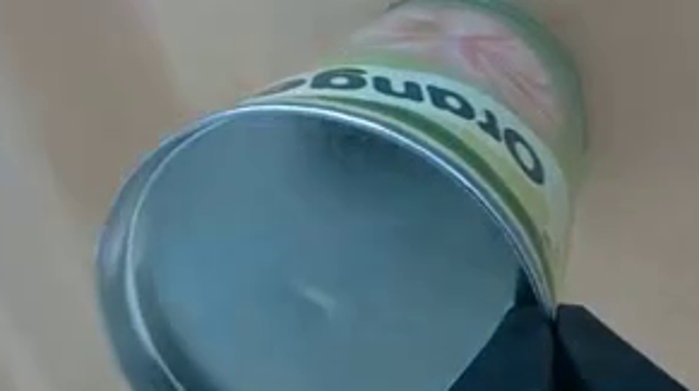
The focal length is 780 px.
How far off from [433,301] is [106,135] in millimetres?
136

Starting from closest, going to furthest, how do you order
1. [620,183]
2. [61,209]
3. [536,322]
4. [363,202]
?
[536,322], [363,202], [620,183], [61,209]

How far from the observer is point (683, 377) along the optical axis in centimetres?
20.6

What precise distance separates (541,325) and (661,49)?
0.395 ft

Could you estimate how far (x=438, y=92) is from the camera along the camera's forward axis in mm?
121

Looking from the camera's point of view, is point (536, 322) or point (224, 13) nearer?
point (536, 322)

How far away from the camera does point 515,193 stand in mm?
110

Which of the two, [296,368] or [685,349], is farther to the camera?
[685,349]

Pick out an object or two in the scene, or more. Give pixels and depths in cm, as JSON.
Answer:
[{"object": "green-yellow label", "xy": [517, 161], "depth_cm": 11.8}]

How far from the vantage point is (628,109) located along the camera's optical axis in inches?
7.57

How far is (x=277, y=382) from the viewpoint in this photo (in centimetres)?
13.4

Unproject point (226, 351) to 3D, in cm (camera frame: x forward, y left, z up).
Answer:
(13.4, 2.0, -2.6)

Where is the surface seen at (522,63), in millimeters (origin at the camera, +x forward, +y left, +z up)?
(155, -35, 27)

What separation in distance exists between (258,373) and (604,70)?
116 mm

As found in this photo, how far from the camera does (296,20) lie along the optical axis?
0.208 metres

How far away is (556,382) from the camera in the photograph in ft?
0.279

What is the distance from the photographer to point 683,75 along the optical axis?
18.7 centimetres

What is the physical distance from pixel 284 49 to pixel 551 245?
11.6 centimetres
